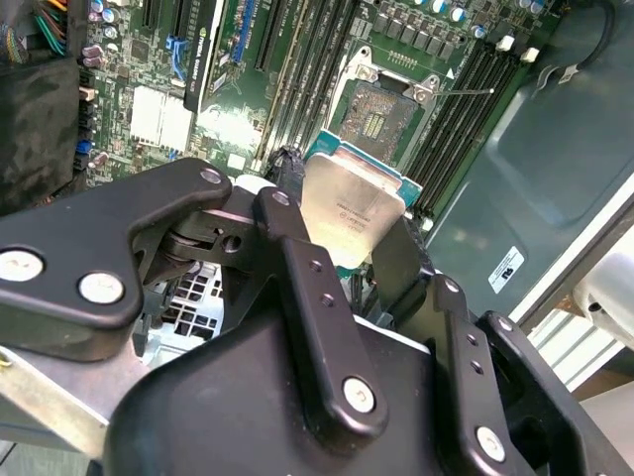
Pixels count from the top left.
> Determine whether the cpu at (352, 198) is positioned farther from the camera than the surface at (518, 435). (Y/N)
Y.
> Which has the larger distance to the camera, the surface at (342, 168) or the surface at (553, 441)?
surface at (342, 168)
> Of the surface at (393, 18) and the surface at (217, 211), which has the smaller depth?
surface at (217, 211)
> Quick one: depth of the surface at (485, 73) in centimeters? Leave out the unit.
28.8
> Could you estimate how far the surface at (401, 101) is from the camera in centimeters? Leave out the unit.
30.0
